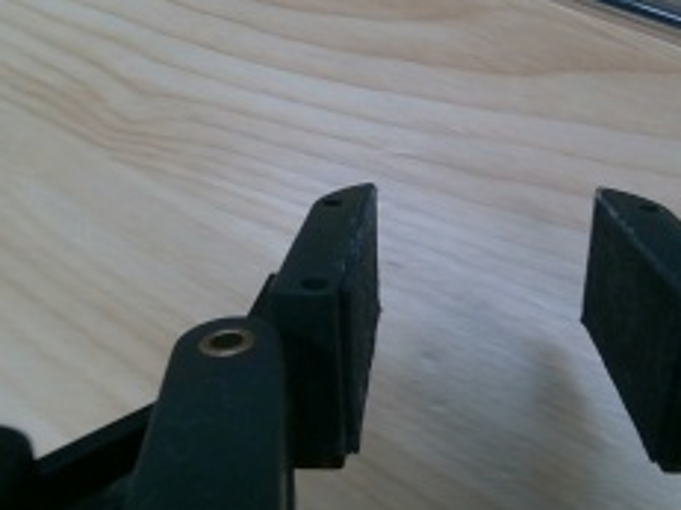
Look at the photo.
What's the z-distance of the surface at column 417, row 231 from the camera (centimetres)? Digits only.
13.2
Quick one: depth of the surface at column 240, row 313 (centimetres)? Digits only.
12.9
Assess if the surface at column 540, row 231 is at a larger distance from the camera than the surface at column 66, row 196. Answer yes or no.
No.
How far is the surface at column 417, row 231 located from the surface at column 540, row 231 (centimetres)? Digits only.
2.6
I need to know which is nearer the camera, the surface at column 140, row 22 or the surface at column 381, row 104.
surface at column 381, row 104
